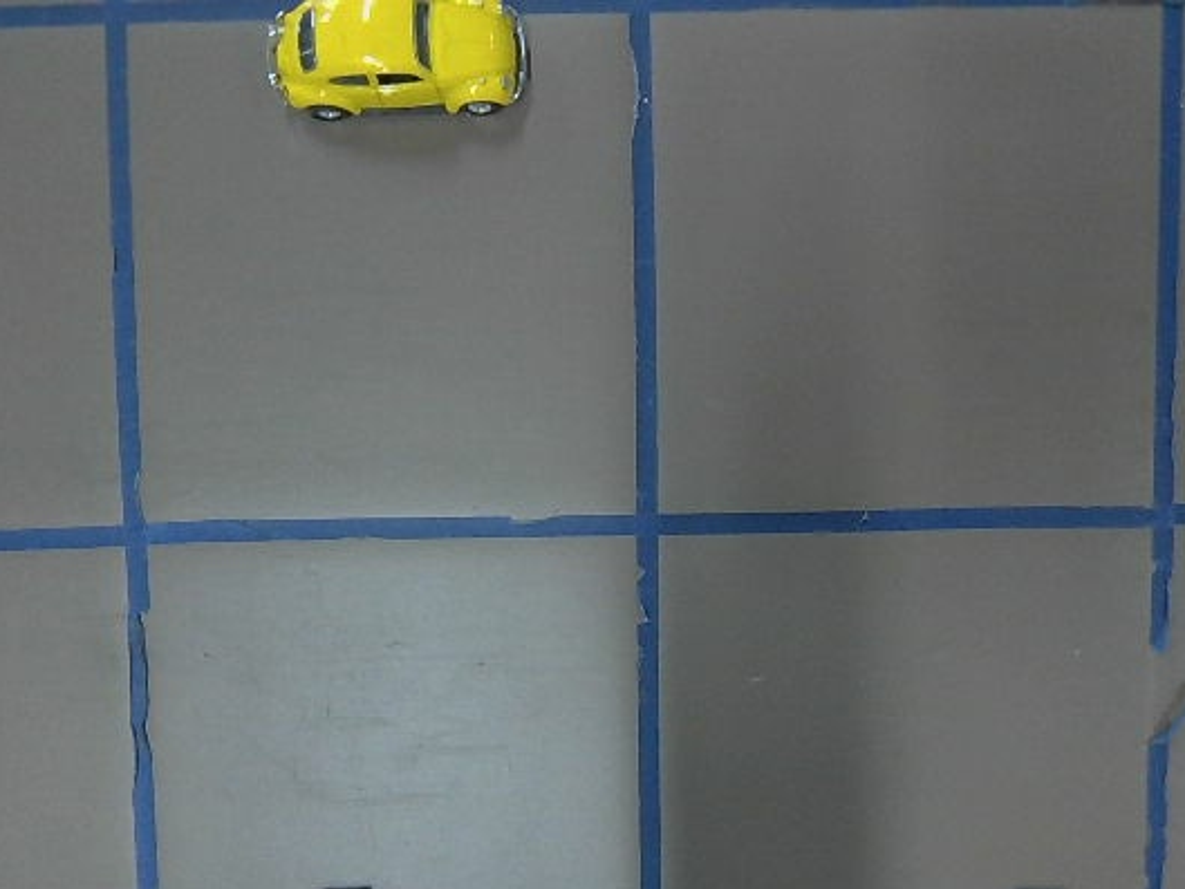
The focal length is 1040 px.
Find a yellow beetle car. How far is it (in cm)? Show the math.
Location: (346, 57)
Endpoints: (269, 60), (527, 60)
Size in the image = 527 − 269 = 258 px
Physical size ≈ 11.5 cm
Depth = focal length × physical size / size in the image = 1040 × 11.5 / 258 = 46.4 cm
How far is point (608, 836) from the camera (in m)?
0.50
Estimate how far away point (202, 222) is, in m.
0.48
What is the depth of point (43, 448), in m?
0.49
